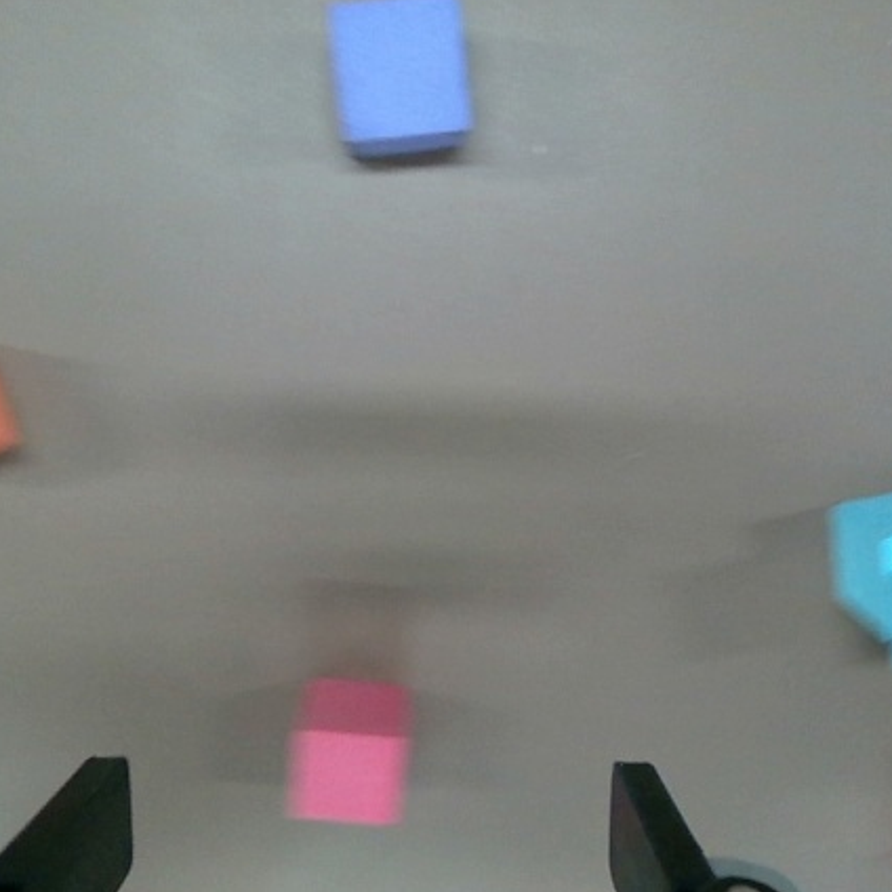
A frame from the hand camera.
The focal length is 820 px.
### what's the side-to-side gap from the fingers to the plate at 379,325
I can't tell, because I don't see any plate.

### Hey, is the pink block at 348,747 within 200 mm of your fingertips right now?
No.

